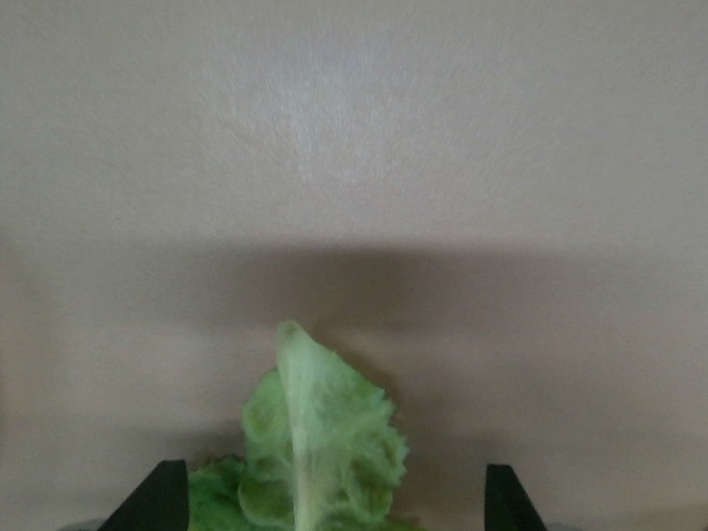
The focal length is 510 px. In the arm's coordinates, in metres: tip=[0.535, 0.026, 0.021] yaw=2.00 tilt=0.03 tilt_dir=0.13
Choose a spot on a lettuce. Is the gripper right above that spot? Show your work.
Lettuce: at (291, 526)
Where the gripper would land: (343, 464)
Offset right in the image: about -0.018 m
Offset up in the image: about -0.026 m
Image right, in the arm's axes = (cos(yaw), sin(yaw)) = (cos(2.00), sin(2.00)) = (-0.416, 0.909)
Image up, in the arm's axes = (-sin(yaw), cos(yaw)) = (-0.909, -0.416)
Move = offset right * image right + offset up * image up = -0.018 * (-0.416, 0.909) + (-0.026) * (-0.909, -0.416) = (0.031, -0.006) m
New position = tip + move = (0.535, 0.026) + (0.031, -0.006) = (0.566, 0.020) m
Distance to move = sqrt(0.031^2 + (-0.006)^2) = 0.032 m
Lined up (within 0.02 m)? 0.032 >= 0.02, so no
